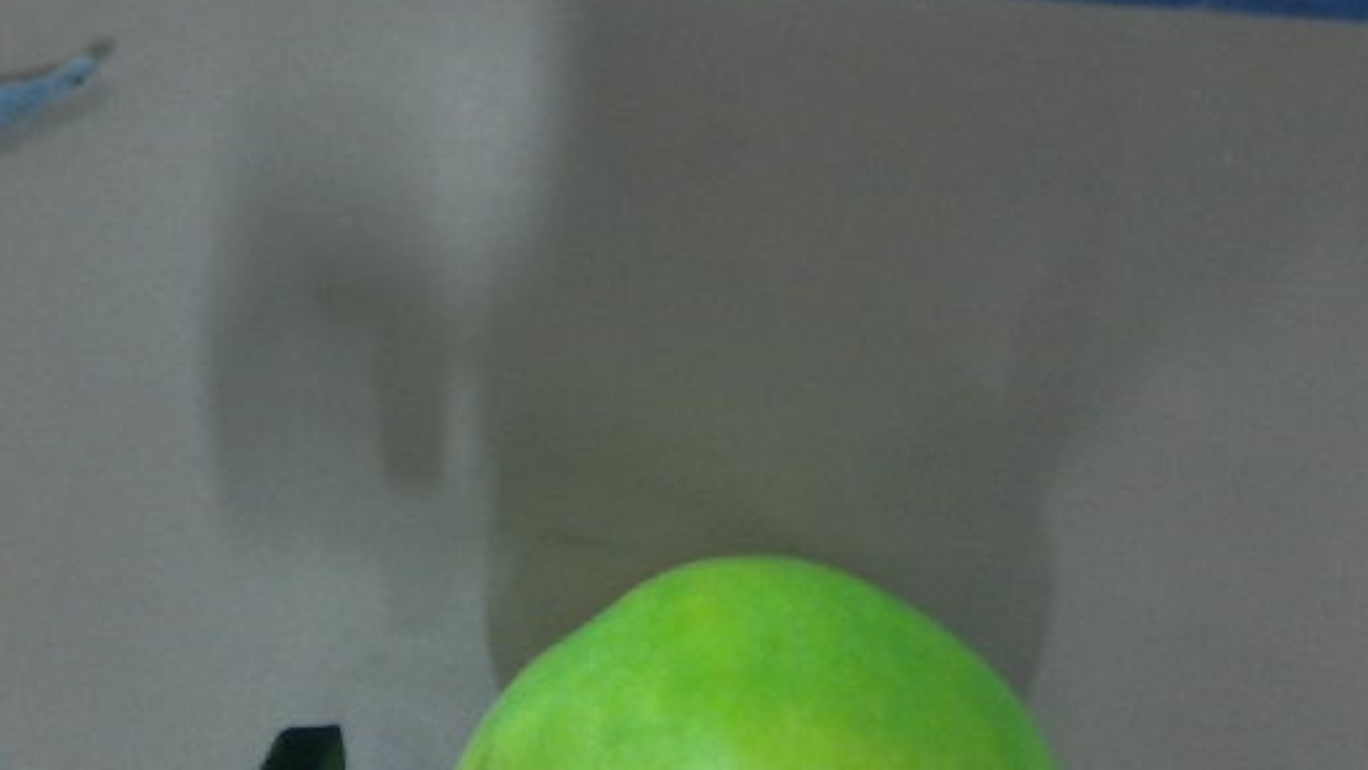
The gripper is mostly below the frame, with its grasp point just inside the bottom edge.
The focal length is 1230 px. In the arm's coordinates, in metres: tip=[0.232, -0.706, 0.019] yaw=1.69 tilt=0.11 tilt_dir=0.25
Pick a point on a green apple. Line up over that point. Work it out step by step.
Green apple: at (761, 752)
Going straight down, the gripper lands at: (713, 749)
Offset right in the picture ≈ 0.004 m
Offset up in the picture ≈ 0.010 m
Picture right, in the arm's axes = (cos(yaw), sin(yaw)) = (cos(1.69), sin(1.69)) = (-0.119, 0.993)
Picture up, in the arm's axes = (-sin(yaw), cos(yaw)) = (-0.993, -0.119)
Move = offset right × picture right + offset up × picture up = 0.004 × (-0.119, 0.993) + 0.010 × (-0.993, -0.119) = (-0.010, 0.003) m
Goal = tip + move = (0.232, -0.706) + (-0.010, 0.003) = (0.222, -0.703) m
Length of the move = √((-0.010)² + 0.003²) = 0.010 m
Lined up to begin with (within 0.02 m)? 0.010 < 0.02, so yes
